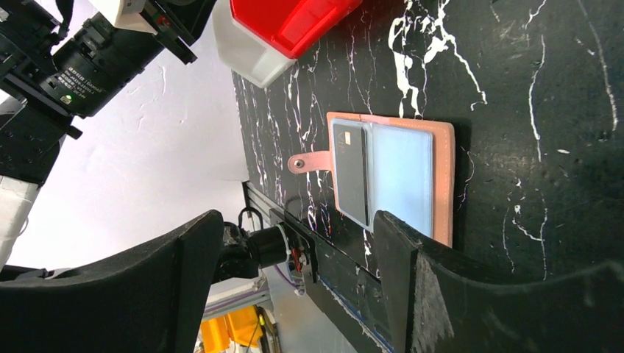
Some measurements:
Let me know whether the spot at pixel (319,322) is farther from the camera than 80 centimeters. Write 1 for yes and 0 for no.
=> 0
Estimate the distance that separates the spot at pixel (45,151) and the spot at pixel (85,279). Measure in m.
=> Looks like 0.309 meters.
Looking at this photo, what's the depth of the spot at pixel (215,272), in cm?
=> Approximately 46.0 centimeters.
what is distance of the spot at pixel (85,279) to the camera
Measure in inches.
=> Approximately 2.6 inches.
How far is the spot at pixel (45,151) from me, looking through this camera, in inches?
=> The camera is 11.6 inches from the spot at pixel (45,151).
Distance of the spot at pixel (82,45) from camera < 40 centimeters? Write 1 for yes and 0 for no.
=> 1
